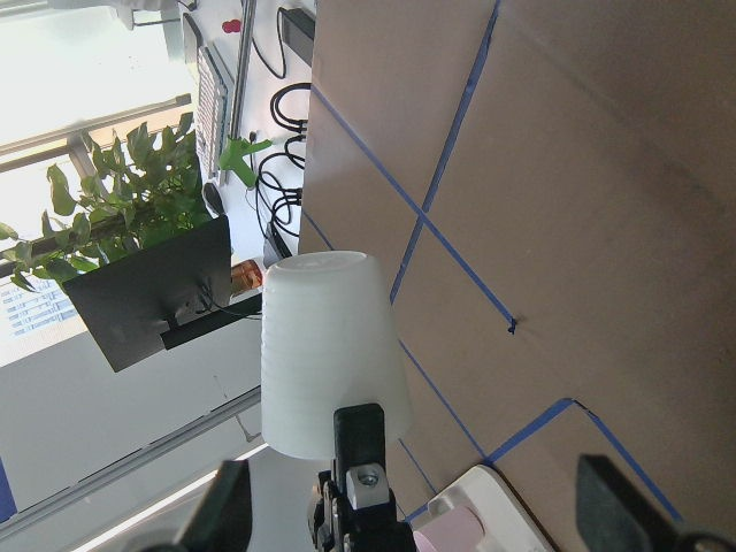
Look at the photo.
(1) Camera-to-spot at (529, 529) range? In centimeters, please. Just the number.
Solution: 67.0
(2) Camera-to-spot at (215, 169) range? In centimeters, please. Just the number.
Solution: 141.5
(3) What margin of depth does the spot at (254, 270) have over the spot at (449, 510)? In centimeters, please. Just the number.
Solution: 71.0
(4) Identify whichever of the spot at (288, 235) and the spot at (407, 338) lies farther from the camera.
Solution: spot at (288, 235)
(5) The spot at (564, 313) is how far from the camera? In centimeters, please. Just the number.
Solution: 46.8
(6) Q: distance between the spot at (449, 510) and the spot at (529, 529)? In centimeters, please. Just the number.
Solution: 21.8
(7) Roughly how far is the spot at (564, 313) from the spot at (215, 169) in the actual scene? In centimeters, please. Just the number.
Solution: 115.3
